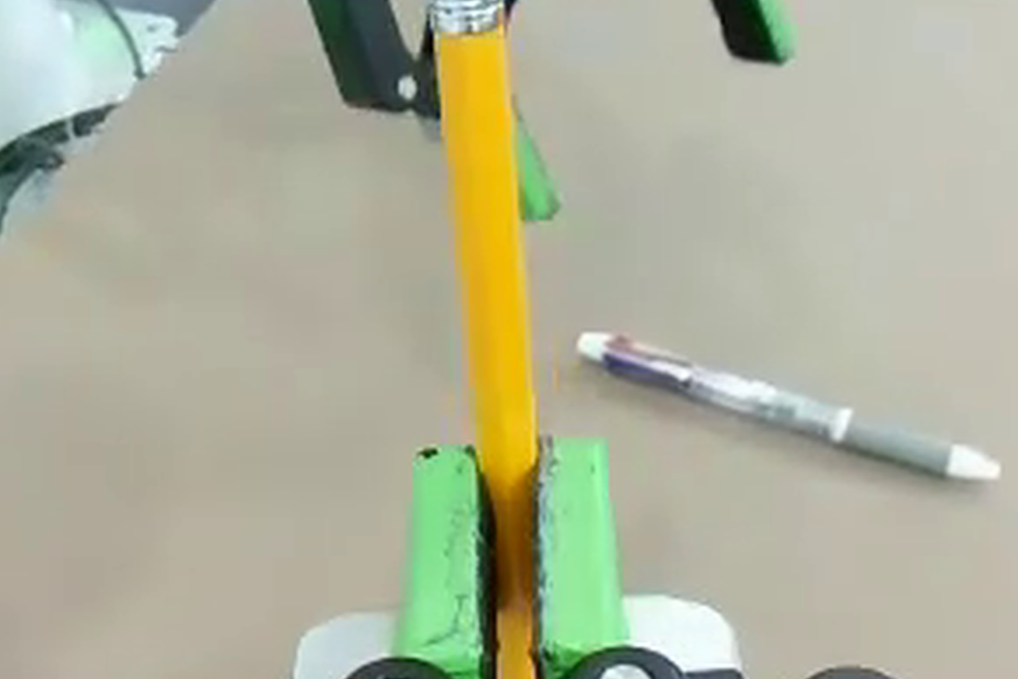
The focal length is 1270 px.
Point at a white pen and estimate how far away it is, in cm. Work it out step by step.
Location: (778, 404)
Edge pixels: (578, 343), (997, 478)
Span in the image = √((997 - 578)² + (478 - 343)²) = 440 px
Physical span ≈ 14.3 cm
Distance from the camera = focal length × physical span / span in the image = 1270 × 14.3 / 440 = 41.3 cm
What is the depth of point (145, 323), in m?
0.443
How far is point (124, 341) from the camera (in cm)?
43.6
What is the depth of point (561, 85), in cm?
53.2
